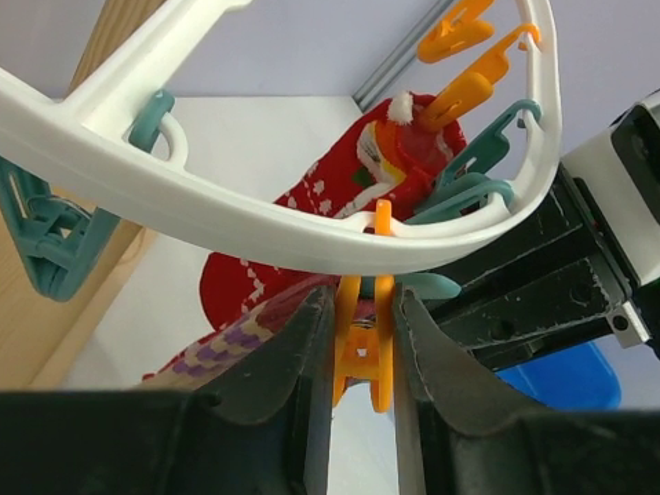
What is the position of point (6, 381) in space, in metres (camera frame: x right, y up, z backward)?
(-0.267, -0.110, -0.459)

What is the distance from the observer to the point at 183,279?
0.612m

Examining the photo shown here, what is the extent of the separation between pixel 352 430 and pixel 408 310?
21.52 inches

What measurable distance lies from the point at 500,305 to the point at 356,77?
0.829 m

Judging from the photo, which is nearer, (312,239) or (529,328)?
(312,239)

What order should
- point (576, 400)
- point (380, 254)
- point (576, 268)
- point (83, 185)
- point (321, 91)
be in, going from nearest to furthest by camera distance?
point (576, 400) < point (83, 185) < point (380, 254) < point (576, 268) < point (321, 91)

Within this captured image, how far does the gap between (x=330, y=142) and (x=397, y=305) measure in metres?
0.800

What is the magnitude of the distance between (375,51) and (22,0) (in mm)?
564

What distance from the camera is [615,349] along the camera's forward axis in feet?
2.693

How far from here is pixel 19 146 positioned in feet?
0.304

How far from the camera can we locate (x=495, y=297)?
0.695 feet

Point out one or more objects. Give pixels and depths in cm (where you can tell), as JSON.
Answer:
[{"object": "hanger", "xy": [226, 215]}, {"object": "orange clip", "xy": [367, 360], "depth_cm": 14.6}]

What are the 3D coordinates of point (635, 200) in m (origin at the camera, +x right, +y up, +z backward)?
(0.113, 0.017, -0.191)

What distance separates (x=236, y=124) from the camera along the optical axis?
2.602 feet

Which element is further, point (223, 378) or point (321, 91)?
point (321, 91)

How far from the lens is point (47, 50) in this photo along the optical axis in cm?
57.5

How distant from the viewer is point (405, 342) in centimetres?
10.9

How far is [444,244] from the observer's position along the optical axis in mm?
138
